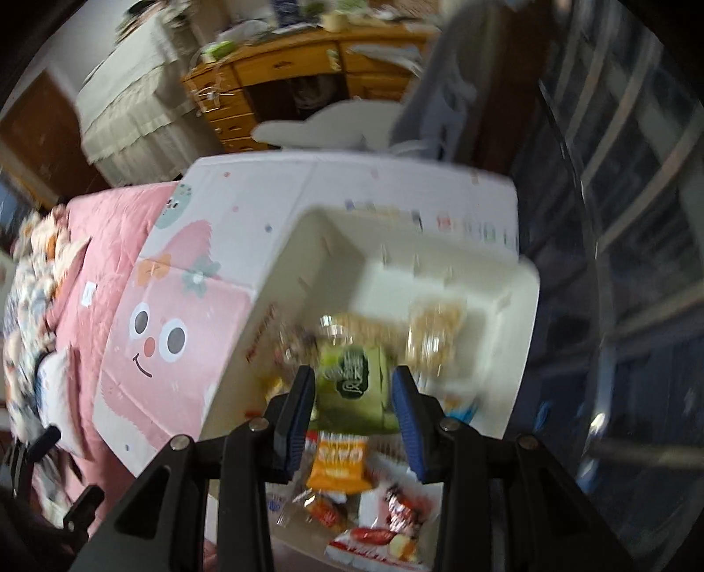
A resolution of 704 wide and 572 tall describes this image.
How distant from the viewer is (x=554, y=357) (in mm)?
310

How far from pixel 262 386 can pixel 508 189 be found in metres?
0.433

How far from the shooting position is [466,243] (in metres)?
0.227

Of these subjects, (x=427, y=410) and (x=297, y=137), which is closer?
(x=427, y=410)

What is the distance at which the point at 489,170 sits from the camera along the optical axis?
683mm

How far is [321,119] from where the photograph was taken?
0.765 m

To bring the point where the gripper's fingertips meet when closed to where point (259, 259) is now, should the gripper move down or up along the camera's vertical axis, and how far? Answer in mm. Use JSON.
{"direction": "up", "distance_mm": 98}

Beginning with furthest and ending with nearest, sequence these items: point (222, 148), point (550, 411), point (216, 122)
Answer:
point (222, 148) > point (216, 122) > point (550, 411)

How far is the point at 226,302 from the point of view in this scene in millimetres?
347

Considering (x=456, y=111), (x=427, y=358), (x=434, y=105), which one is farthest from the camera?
(x=456, y=111)

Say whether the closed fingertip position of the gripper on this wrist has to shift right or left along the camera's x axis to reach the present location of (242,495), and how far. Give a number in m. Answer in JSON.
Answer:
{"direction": "left", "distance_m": 0.029}

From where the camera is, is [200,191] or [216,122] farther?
[216,122]

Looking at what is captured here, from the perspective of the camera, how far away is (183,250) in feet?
1.310

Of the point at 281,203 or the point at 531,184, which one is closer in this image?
the point at 281,203

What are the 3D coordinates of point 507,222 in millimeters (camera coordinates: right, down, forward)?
(216, -113, 322)

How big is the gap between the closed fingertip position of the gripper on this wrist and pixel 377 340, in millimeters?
139

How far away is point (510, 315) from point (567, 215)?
242mm

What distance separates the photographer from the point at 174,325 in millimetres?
352

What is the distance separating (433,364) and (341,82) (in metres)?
1.505

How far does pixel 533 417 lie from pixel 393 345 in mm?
287

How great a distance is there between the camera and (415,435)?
3.07 inches

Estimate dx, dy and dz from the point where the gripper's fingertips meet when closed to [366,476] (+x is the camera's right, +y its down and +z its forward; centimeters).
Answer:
(0.9, 9.9, 5.1)

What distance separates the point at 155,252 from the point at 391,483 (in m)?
0.539

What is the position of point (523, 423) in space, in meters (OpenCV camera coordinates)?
(0.288, 0.204, 0.355)

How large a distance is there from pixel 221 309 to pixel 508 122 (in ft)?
2.551

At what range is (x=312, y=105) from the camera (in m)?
1.166

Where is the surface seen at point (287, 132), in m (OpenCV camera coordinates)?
(-0.124, -0.325, 0.429)
